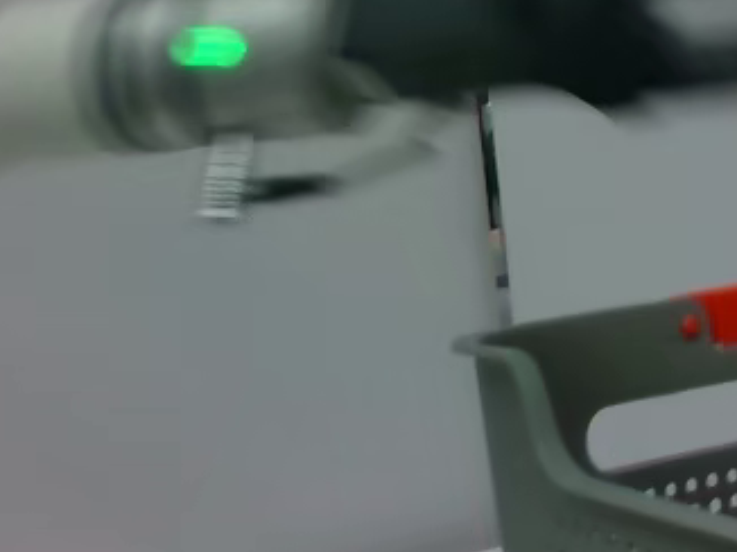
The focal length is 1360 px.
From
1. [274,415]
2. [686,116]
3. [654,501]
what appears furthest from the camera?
[274,415]

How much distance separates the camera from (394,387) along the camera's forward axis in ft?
3.011

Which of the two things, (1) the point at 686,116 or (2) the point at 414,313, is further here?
(2) the point at 414,313

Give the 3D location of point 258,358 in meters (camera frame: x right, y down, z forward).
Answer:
(-0.070, 0.053, 0.877)

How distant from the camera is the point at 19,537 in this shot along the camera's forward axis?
32.20 inches

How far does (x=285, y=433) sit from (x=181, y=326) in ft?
0.324

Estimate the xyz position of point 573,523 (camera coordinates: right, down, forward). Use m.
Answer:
(0.063, 0.076, 0.433)

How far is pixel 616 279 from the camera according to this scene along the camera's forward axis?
846 mm

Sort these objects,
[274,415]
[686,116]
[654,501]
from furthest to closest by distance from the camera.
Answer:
[274,415], [686,116], [654,501]

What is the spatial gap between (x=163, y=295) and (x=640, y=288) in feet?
0.955

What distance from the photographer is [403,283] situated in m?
0.918

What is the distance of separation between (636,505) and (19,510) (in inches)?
20.28

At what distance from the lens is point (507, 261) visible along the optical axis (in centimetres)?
94.7

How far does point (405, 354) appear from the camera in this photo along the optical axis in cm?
92.1

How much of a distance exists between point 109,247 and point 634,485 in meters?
0.399

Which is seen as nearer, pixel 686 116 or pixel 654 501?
pixel 654 501

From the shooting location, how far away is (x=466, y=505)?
0.942 metres

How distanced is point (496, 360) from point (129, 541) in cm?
45.1

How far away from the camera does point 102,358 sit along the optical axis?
2.742 ft

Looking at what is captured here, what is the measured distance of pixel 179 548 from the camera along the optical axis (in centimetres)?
85.9

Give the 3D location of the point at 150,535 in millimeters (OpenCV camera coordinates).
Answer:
(-134, 158, 851)

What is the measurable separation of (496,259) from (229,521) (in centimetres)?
25.3
